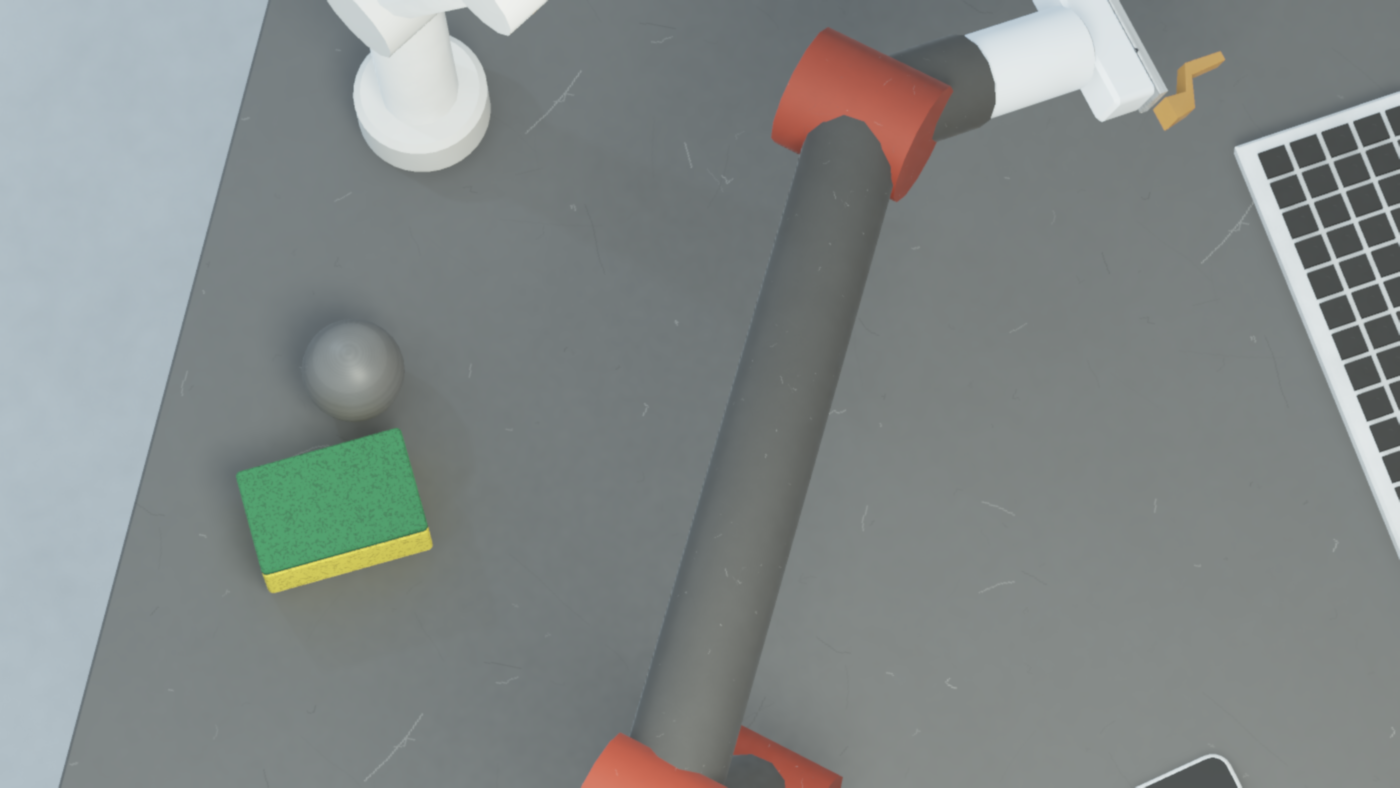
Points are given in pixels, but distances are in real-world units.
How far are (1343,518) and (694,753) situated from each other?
520 millimetres

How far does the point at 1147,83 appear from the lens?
3113mm

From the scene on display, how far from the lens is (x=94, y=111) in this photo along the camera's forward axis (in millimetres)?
4240

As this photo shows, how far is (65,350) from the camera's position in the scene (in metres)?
4.178

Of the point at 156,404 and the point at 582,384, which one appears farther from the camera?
the point at 156,404

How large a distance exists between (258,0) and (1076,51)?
1290 millimetres

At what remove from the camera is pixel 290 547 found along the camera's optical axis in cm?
314.5

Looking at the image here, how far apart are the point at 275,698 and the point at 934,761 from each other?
361 millimetres

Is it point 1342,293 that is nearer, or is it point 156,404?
point 1342,293

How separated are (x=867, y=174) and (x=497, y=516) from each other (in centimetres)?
33.0

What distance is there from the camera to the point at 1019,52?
307.3 centimetres

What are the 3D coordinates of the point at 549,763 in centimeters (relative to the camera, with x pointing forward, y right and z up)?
(313.8, -8.2, -20.1)

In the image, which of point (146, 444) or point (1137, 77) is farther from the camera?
point (146, 444)

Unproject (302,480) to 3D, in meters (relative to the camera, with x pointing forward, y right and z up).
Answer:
(3.157, -0.217, -0.047)

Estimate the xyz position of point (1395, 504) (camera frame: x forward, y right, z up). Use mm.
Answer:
(3155, 379, -60)

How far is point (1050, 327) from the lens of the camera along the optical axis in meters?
3.212

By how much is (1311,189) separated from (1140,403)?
155mm

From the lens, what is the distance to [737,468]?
289.2 centimetres

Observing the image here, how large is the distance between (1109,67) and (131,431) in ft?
4.065

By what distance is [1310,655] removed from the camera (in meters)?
3.143

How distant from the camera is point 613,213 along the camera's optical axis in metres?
3.245
